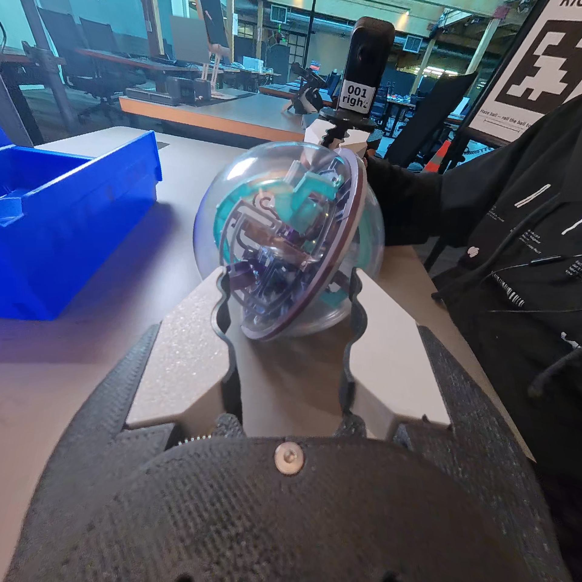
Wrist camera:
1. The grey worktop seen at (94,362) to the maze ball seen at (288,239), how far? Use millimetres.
185 mm
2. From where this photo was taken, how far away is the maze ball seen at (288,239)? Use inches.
5.5 in
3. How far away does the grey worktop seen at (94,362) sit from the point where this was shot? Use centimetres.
19.3 cm
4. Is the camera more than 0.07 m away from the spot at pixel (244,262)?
yes
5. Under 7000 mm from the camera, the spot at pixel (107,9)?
yes
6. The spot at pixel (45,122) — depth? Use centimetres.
283.1 cm
